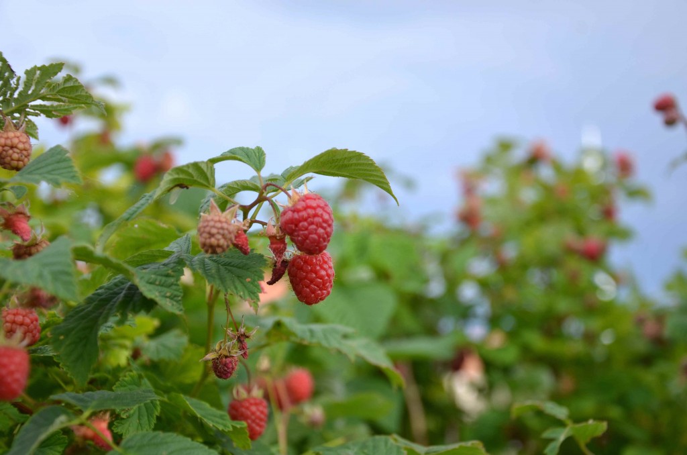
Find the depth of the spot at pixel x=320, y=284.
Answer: Roughly 35.4 centimeters.
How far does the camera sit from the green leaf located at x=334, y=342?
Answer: Roughly 43.8 centimeters.
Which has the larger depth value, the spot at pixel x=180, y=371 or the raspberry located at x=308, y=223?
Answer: The spot at pixel x=180, y=371.
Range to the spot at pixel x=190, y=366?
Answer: Roughly 43.8 centimeters.
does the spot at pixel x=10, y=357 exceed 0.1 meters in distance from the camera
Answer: Yes.
